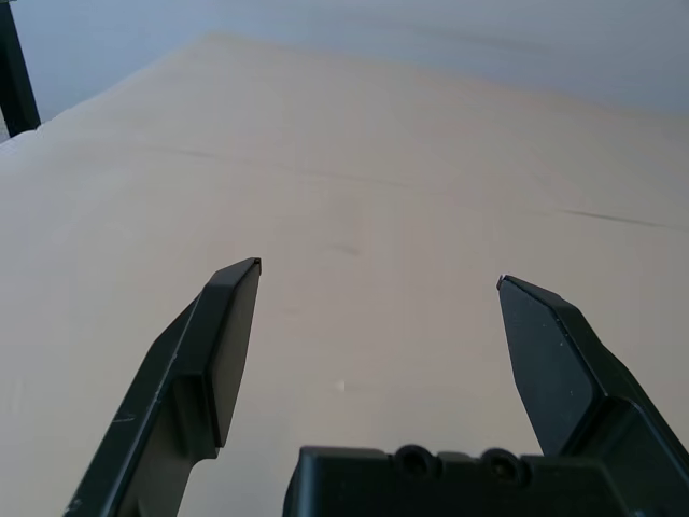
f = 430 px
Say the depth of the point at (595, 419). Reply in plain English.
Roughly 0.081 m.
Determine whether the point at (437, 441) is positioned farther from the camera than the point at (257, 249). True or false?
false
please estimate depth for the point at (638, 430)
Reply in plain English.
Maybe 0.075 m.
